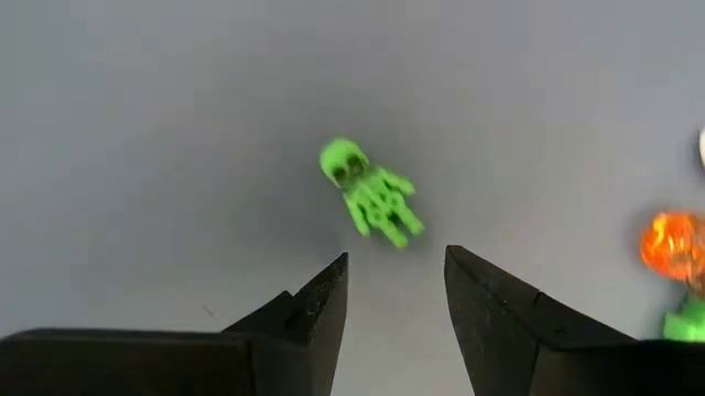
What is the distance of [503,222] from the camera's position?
0.121 meters

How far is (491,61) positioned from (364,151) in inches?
1.78

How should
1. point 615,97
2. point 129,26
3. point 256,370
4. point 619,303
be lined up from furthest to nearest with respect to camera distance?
point 619,303
point 615,97
point 129,26
point 256,370

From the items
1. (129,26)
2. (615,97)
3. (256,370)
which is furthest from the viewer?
(615,97)

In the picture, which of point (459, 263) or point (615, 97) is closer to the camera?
point (459, 263)

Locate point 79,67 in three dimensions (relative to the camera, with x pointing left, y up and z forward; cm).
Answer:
(6.6, 3.2, 8.4)

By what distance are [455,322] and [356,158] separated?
5.0 cm

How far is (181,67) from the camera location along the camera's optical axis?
0.088 meters

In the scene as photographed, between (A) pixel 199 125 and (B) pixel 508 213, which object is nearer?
(A) pixel 199 125

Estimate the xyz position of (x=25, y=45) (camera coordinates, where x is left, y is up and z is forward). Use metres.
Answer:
(0.075, 0.036, 0.081)

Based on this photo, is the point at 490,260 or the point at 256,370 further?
the point at 490,260

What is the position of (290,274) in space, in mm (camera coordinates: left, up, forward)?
(21, -23, 112)

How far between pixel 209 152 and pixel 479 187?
3.23 inches

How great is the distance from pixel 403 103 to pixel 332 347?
0.221 feet

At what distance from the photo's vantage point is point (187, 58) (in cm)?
8.8

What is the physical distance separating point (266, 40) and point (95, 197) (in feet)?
0.201

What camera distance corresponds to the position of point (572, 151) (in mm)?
117

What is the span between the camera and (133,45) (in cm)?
8.5

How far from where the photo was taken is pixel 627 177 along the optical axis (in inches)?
4.92

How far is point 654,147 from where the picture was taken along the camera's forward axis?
12.3 centimetres

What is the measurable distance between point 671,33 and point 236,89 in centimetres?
13.3

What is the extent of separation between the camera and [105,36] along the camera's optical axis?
0.083 metres

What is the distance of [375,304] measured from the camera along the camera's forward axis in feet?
0.398
